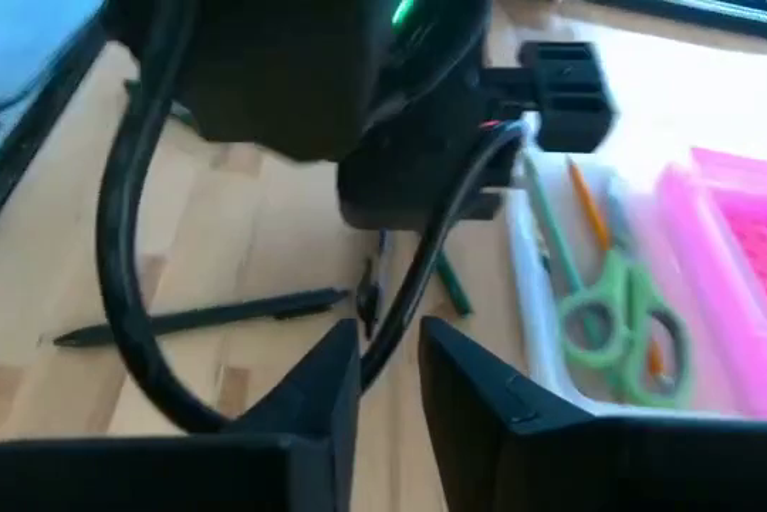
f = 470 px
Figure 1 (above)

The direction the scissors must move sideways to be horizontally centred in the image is left.
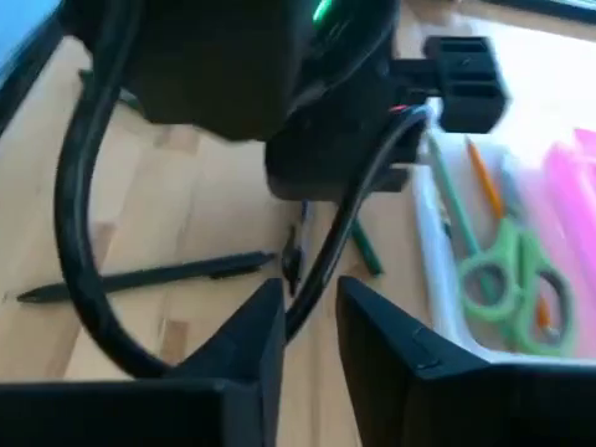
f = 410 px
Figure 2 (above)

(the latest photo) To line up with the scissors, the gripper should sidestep right.
